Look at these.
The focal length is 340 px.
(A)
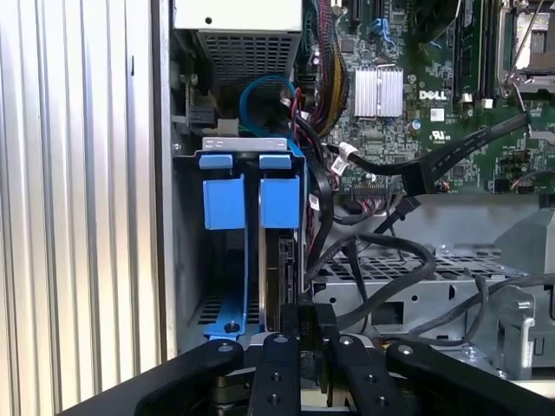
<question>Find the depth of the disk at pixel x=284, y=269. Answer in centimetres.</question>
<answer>19.0 centimeters</answer>
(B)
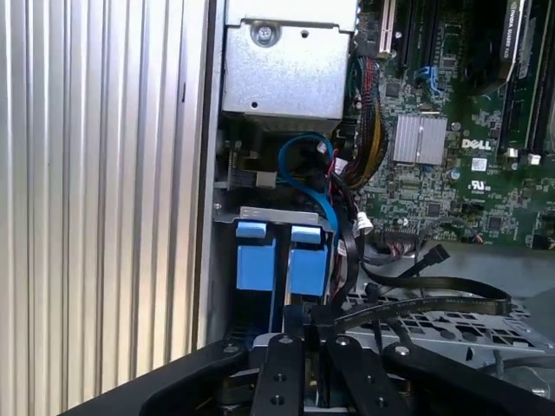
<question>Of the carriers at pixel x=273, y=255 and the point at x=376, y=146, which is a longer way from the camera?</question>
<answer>The point at x=376, y=146</answer>
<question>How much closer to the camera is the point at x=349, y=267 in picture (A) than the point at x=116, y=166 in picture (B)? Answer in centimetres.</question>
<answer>7.8 centimeters</answer>
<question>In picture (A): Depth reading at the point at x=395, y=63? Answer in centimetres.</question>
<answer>31.2 centimeters</answer>
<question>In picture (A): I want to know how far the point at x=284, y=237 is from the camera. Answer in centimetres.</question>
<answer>18.8 centimeters</answer>
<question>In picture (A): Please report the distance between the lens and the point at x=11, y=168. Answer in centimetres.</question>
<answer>32.1 centimeters</answer>
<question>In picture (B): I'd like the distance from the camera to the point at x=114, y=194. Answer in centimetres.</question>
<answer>35.6 centimeters</answer>
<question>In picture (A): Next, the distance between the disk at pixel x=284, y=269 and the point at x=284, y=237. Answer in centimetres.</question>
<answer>1.8 centimeters</answer>
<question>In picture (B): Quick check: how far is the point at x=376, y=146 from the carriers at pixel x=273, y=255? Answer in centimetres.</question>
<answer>11.3 centimeters</answer>
